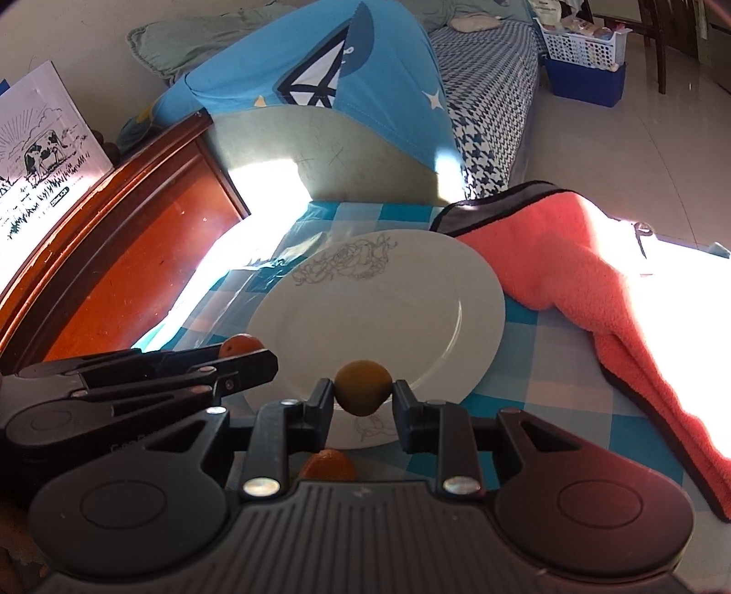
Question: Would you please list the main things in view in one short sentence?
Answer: In view are a black gripper, small round orange objects, a white plate, a checked cloth, a coral-red fabric with dark edging, a reddish-brown wooden panel, a bed and a white basket.

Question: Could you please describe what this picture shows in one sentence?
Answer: A black gripper holds a small round orange-brown object above a checked cloth with a white plate on it, in a room with a bed in the background.

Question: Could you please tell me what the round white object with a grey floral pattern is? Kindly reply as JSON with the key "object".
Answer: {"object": "plate"}

Question: The red-brown wooden board seen at [114, 256] — depth?
Answer: Approx. 0.317 m

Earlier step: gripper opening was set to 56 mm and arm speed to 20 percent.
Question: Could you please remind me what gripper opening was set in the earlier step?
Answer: The gripper opening was set to 56 mm.

Question: What distance separates point [385, 297] from the duller orange tangerine seen at [363, 387]?
Answer: Approx. 0.141 m

